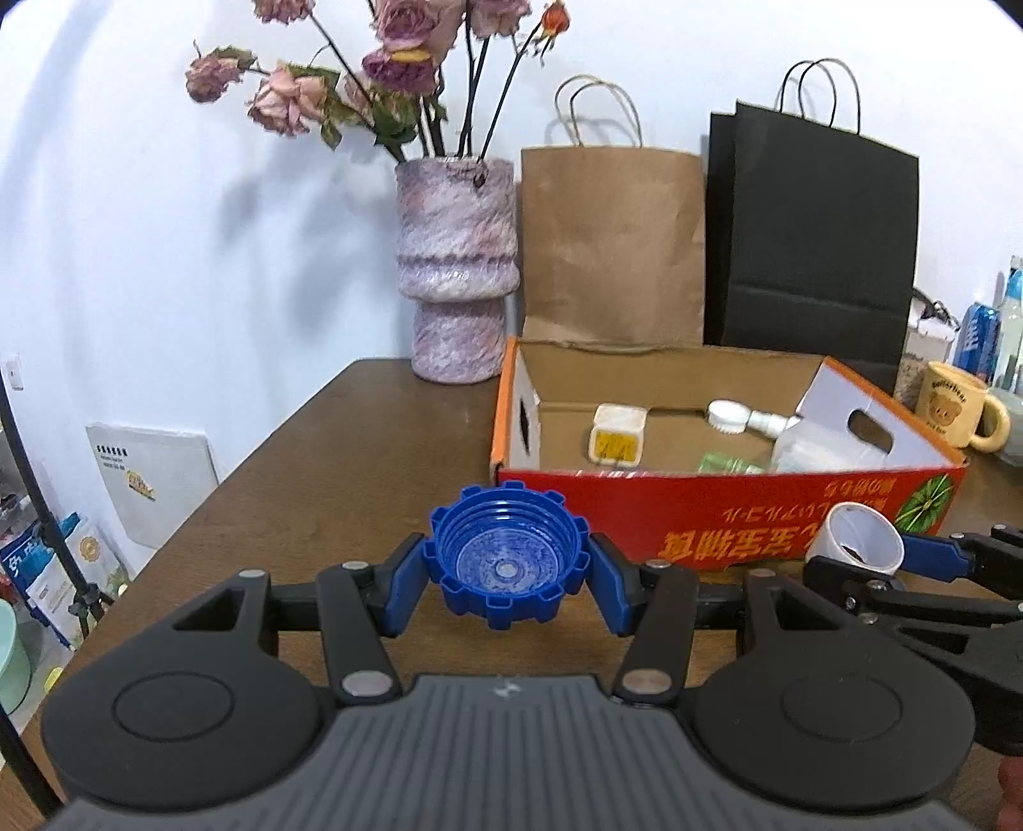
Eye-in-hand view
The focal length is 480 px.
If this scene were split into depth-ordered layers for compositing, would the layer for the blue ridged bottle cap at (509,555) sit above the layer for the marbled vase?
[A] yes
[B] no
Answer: [A] yes
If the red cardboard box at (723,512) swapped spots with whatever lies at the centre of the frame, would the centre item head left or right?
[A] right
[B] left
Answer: [A] right
